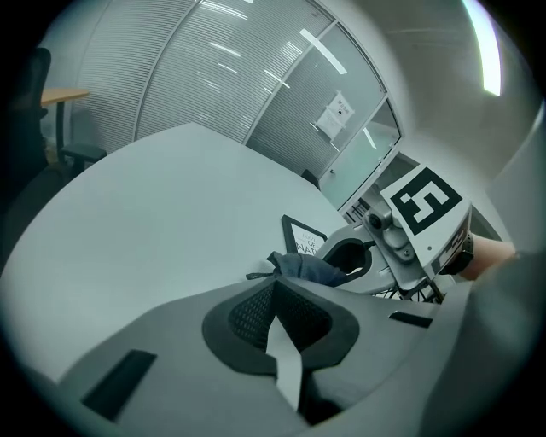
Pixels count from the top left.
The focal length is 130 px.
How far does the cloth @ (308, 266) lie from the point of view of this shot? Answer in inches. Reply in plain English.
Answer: Looks like 5.1 inches.
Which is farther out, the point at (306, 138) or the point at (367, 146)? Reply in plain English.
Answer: The point at (367, 146) is the more distant one.
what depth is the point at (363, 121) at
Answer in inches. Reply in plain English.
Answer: Roughly 49.4 inches from the viewpoint.
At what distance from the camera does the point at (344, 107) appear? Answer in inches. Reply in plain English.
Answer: The depth is 43.5 inches.
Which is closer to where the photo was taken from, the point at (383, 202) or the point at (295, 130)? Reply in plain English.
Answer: The closer one is the point at (383, 202).
